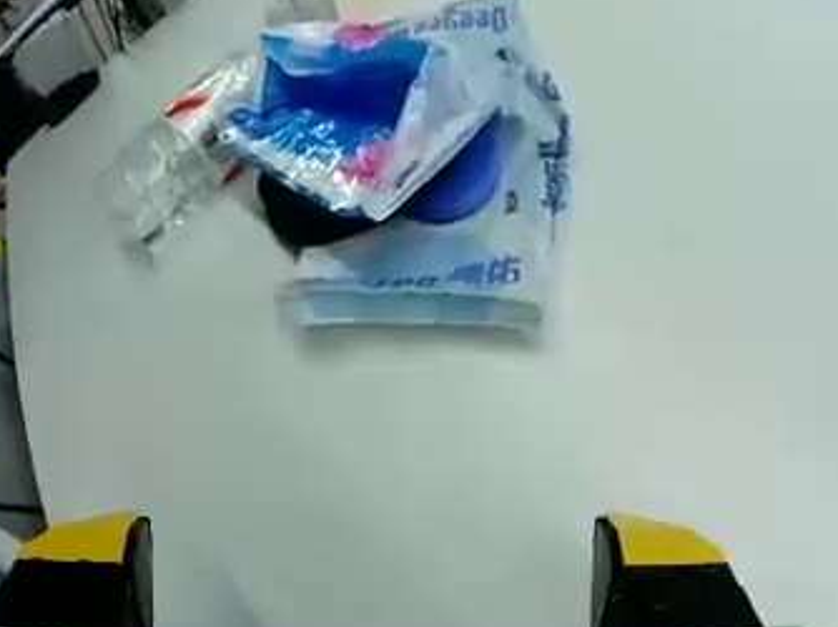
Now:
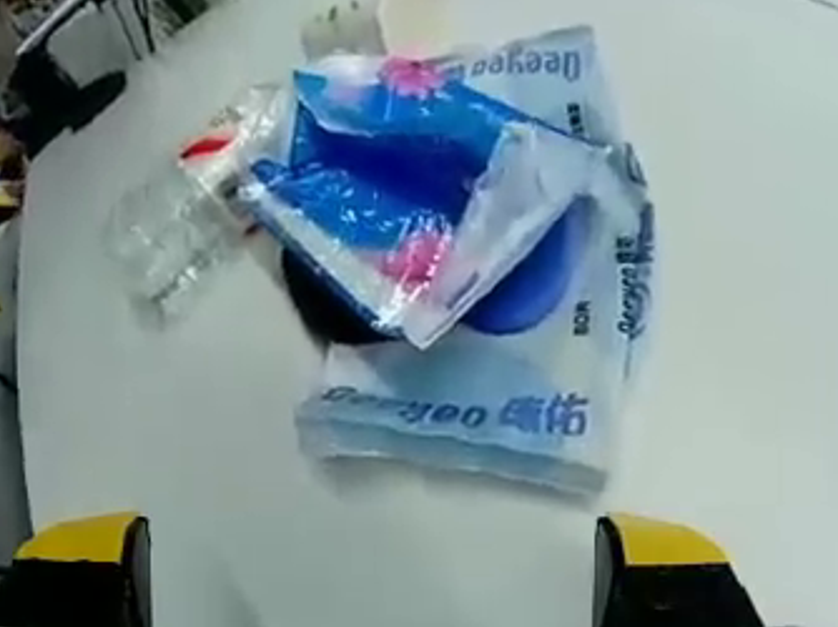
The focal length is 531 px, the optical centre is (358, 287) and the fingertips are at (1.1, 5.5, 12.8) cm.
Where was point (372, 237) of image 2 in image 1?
[331, 152]
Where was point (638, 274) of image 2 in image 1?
[558, 166]
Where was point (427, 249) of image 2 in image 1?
[377, 152]
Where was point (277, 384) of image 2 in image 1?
[257, 289]
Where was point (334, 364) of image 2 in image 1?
[306, 262]
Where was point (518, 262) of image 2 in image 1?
[453, 157]
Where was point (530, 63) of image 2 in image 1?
[464, 20]
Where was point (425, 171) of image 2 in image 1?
[373, 97]
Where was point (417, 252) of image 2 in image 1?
[368, 155]
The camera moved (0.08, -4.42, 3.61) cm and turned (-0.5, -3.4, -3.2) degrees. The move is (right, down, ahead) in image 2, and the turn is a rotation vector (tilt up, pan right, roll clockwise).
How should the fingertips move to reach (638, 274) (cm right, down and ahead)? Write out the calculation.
Match in image 1: (558, 166)
Lens distortion: too large to triangulate
Depth ~ 16.9 cm
Right of the camera ~ 9.9 cm
Down from the camera ~ -0.4 cm
Offset = (right, down, depth) - fingertips = (9.9, -0.4, 16.9) - (1.1, 5.5, 12.8) = (8.8, -5.9, 4.1) cm
Between the fingers? no
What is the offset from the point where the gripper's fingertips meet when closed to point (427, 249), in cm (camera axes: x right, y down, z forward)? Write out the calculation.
Match in image 1: (377, 152)
Lens distortion: small
Without the rotation = (377, 152) rotated by (0.5, 3.4, 3.2) degrees = (416, 149)
Shift in y = 149 - 249 = -100 px
Pixels from centre = 149 - 287 = -138 px
Depth = (focal length * move down - pixels from centre * move ahead) / shift = (531 * (-4.42) - (-138) * 3.61) / (-100) = (-2347.02 - (-498.18)) / (-100) = -1848.84 / (-100) = 18.5 cm
Right of the camera = (x - centre x) * depth / focal length = (427 - 358) * 18.5 / 531 = 2.4 cm
Down from the camera = (y - centre y) * depth / focal length = (249 - 287) * 18.5 / 531 = -1.3 cm
Offset = (right, down, depth) - fingertips = (2.4, -1.3, 18.5) - (1.1, 5.5, 12.8) = (1.3, -6.8, 5.7) cm
Between the fingers? no
